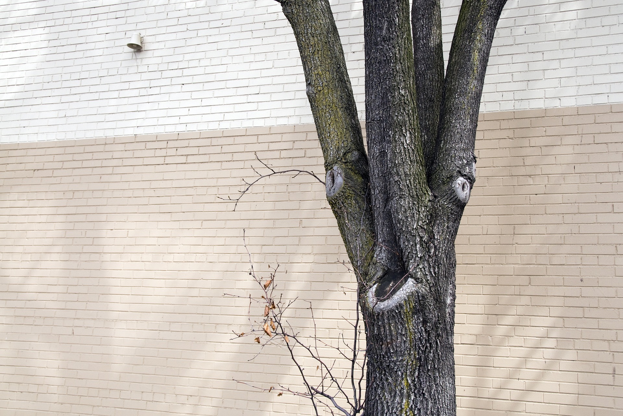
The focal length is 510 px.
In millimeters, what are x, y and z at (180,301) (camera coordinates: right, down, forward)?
(-1361, 973, 5363)

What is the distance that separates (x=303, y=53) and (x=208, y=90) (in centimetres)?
280

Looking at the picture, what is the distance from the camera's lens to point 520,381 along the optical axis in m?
4.31

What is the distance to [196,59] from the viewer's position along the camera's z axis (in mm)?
5852

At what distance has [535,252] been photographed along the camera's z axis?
4.50 m

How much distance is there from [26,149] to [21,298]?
179 cm

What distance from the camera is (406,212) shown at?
2.71 m

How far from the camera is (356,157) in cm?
303

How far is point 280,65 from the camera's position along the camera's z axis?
5.54 metres

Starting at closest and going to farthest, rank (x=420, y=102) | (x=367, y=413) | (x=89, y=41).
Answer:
(x=367, y=413), (x=420, y=102), (x=89, y=41)

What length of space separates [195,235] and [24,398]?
260 cm

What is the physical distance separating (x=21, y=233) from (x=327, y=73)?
468cm

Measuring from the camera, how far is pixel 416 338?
2.60 meters

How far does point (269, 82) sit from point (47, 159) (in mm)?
2889

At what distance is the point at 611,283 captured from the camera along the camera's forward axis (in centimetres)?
426

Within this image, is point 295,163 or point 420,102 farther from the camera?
point 295,163

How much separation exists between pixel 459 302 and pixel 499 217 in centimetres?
85

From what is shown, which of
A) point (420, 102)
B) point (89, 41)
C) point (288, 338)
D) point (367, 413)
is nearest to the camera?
point (367, 413)

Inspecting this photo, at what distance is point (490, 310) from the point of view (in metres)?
4.52

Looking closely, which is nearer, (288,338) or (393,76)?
(393,76)

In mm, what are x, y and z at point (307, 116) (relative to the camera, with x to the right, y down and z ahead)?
(-45, -947, 5348)

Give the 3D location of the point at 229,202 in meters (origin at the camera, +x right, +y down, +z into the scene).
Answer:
(-0.87, -0.06, 5.46)

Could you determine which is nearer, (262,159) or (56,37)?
(262,159)
